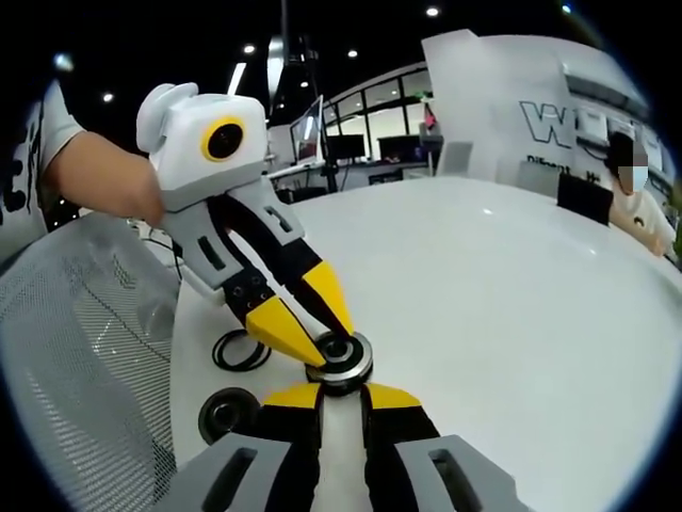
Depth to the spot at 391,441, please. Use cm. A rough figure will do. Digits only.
6
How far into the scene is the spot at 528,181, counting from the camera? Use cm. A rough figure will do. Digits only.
149
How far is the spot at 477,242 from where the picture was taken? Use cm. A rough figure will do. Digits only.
28
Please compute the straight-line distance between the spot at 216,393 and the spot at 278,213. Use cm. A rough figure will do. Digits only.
12
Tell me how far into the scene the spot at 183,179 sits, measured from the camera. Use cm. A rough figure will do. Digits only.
8
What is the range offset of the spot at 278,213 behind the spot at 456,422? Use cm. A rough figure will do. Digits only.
5
